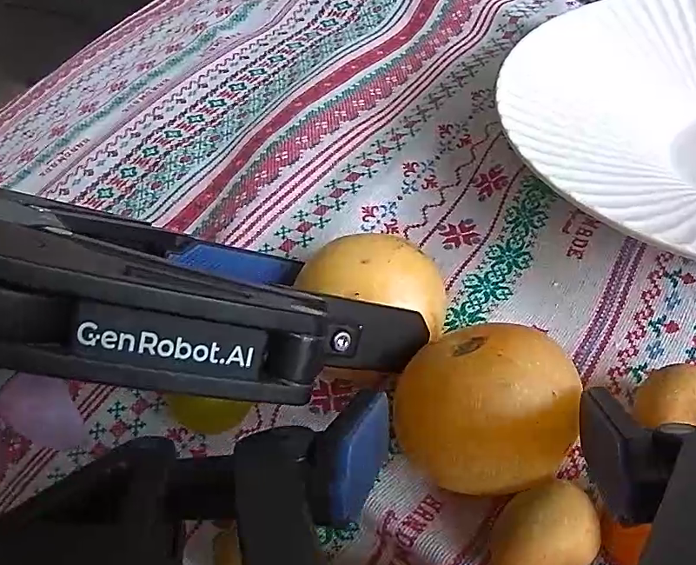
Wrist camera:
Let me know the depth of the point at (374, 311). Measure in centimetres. The camera is 16.7 centimetres from the point at (374, 311).
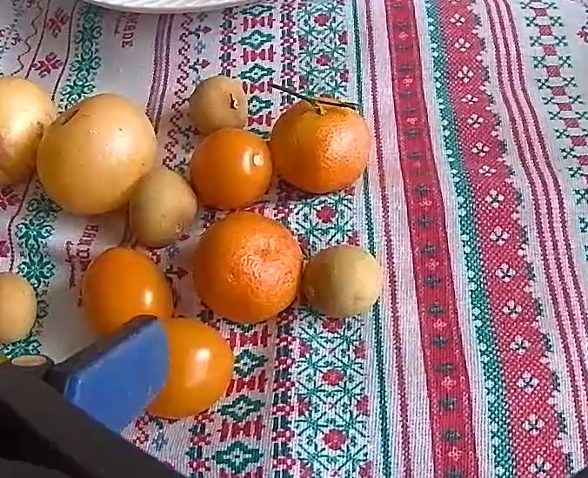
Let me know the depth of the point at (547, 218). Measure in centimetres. The camera is 23.0 centimetres from the point at (547, 218).
